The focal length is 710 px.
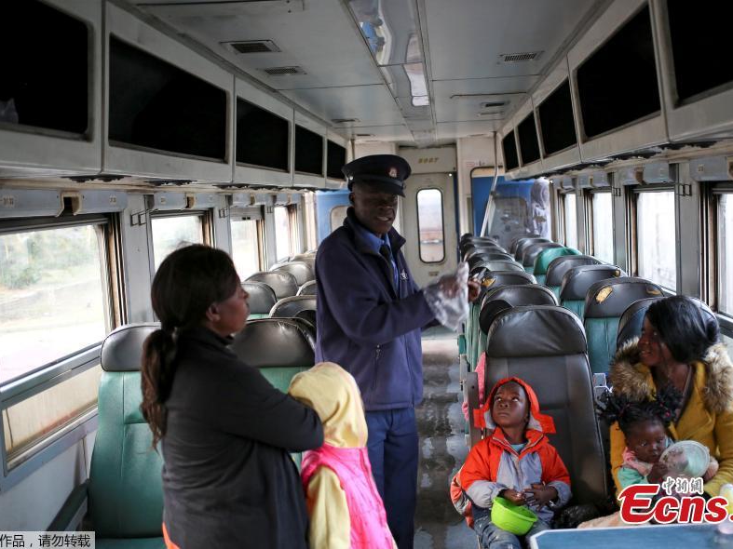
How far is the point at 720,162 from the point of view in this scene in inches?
158

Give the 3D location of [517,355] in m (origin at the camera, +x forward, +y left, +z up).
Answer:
(3.41, -0.73, -0.39)

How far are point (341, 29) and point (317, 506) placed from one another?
2555 mm

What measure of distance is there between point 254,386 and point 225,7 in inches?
80.4

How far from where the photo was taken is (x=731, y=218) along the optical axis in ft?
14.7

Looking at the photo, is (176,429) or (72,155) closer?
(176,429)

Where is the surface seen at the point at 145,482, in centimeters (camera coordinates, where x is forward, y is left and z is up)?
(339, 104, -98)

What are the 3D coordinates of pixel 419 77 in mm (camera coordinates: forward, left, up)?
(5198, -388, 1438)

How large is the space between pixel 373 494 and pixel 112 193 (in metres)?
2.98

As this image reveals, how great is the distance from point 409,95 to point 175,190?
2.12 m

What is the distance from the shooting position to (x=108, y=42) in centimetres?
259

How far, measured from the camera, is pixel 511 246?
1108 centimetres

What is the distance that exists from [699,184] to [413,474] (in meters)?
3.08

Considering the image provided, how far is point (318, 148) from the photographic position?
7.70 m

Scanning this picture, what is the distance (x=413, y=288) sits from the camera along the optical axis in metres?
2.91

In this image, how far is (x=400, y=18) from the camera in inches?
138

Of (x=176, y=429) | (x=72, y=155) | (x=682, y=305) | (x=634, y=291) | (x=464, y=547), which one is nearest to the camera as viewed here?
(x=176, y=429)

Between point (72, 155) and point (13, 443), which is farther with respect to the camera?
point (13, 443)

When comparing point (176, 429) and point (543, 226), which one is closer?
point (176, 429)

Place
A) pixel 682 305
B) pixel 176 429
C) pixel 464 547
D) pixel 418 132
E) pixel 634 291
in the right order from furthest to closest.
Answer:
pixel 418 132 → pixel 634 291 → pixel 464 547 → pixel 682 305 → pixel 176 429

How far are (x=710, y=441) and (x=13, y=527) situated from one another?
2.94 m

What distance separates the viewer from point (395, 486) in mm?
2736

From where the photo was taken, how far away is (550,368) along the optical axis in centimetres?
337
